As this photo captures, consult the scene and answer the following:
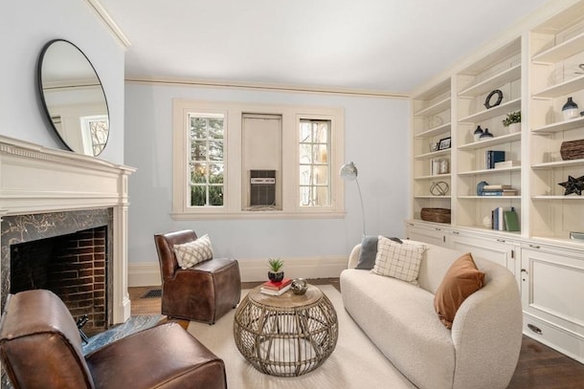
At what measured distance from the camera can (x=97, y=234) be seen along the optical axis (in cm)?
262

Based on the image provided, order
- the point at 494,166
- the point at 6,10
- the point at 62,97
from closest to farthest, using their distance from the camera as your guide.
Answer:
the point at 6,10
the point at 62,97
the point at 494,166

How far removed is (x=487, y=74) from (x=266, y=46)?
2.53 meters

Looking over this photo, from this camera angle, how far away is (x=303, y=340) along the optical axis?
243cm

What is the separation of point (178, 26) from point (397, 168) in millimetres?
3334

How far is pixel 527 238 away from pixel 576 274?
0.42 meters

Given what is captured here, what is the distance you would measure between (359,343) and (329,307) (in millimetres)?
526

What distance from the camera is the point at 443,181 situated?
4.03 metres

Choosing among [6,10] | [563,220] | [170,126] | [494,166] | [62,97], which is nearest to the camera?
[6,10]

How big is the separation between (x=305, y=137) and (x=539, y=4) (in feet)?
8.85

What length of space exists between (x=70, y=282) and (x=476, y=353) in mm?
3103

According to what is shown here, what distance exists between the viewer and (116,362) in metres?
1.44

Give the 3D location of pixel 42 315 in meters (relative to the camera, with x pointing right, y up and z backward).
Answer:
(-1.00, -0.49, -1.17)

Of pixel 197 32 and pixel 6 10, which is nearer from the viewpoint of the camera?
pixel 6 10

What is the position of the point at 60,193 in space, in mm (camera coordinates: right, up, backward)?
(-1537, 6, -1947)

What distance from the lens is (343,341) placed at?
7.70ft

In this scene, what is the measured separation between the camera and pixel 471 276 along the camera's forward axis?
178cm

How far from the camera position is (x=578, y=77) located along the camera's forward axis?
7.28 feet

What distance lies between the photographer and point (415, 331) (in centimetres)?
179

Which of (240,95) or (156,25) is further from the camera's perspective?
(240,95)

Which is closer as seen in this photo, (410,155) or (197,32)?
(197,32)

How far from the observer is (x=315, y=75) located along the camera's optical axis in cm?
376

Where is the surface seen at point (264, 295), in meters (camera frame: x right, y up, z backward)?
(-0.20, -0.75, -2.15)
